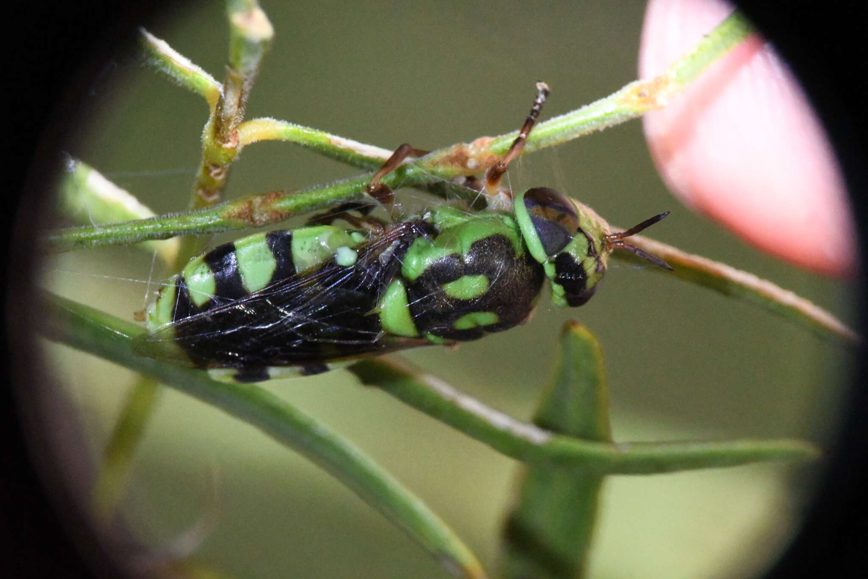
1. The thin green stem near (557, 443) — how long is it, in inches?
0.5 inches.
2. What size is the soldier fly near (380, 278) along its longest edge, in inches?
0.6 inches.
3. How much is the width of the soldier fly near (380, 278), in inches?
0.2 inches.
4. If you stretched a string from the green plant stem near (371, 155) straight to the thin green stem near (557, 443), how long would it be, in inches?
0.4 inches.
